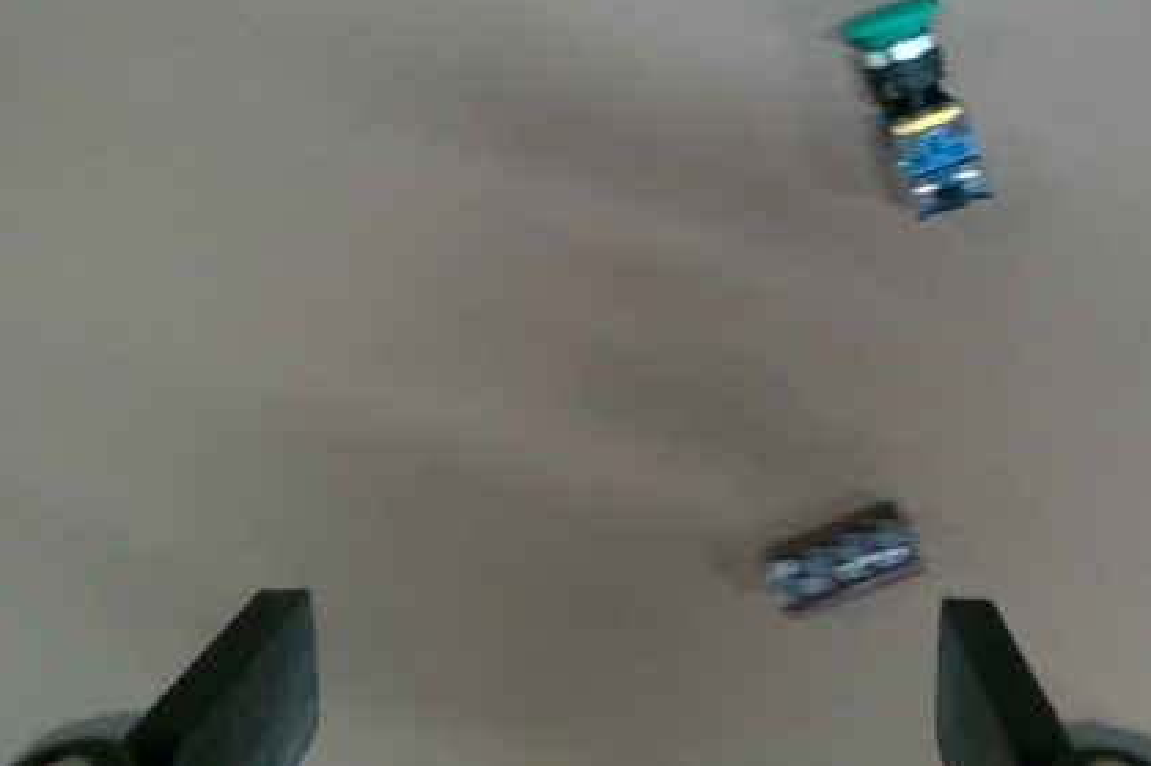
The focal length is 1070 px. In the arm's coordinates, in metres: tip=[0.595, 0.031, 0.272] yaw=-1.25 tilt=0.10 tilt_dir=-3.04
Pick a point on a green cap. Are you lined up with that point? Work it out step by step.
Green cap: pixel (905, 20)
Going straight down, the gripper lands at: (688, 238)
Error right in the picture ≈ 0.082 m
Error up in the picture ≈ 0.087 m
Picture right, in the arm's axes = (cos(yaw), sin(yaw)) = (cos(-1.25), sin(-1.25)) = (0.315, -0.949)
Picture up, in the arm's axes = (-sin(yaw), cos(yaw)) = (0.949, 0.315)
Move = error right × picture right + error up × picture up = 0.082 × (0.315, -0.949) + 0.087 × (0.949, 0.315) = (0.108, -0.050) m
Target = tip + move = (0.595, 0.031) + (0.108, -0.050) = (0.703, -0.019) m
Distance to move = √(0.108² + (-0.050)²) = 0.119 m
Lined up (within 0.02 m)? 0.119 ≥ 0.02, so no
